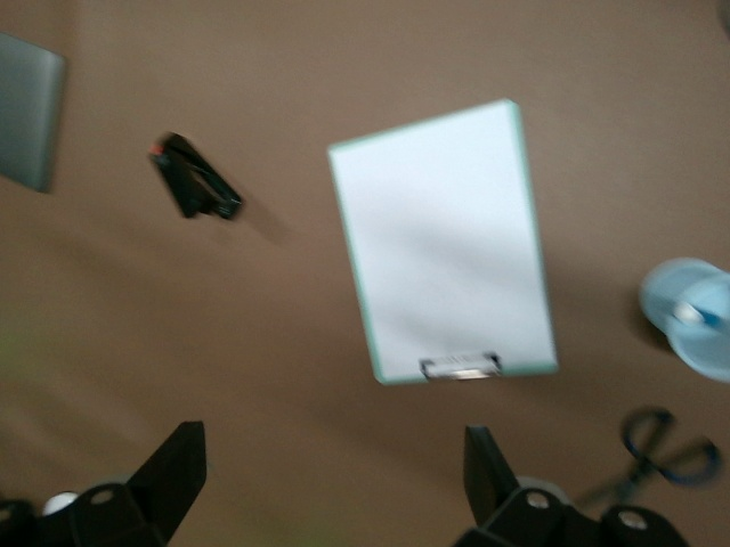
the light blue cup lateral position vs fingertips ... 29.2 centimeters right.
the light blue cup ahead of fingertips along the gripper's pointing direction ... 22.1 centimeters.
